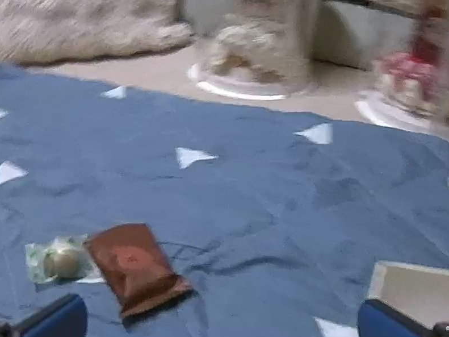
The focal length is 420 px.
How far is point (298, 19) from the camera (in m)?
0.54
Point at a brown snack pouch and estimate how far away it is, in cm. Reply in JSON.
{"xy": [128, 254], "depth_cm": 30.3}
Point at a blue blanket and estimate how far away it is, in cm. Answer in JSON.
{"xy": [276, 211], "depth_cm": 35.2}
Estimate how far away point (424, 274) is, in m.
0.24
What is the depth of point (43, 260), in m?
0.30
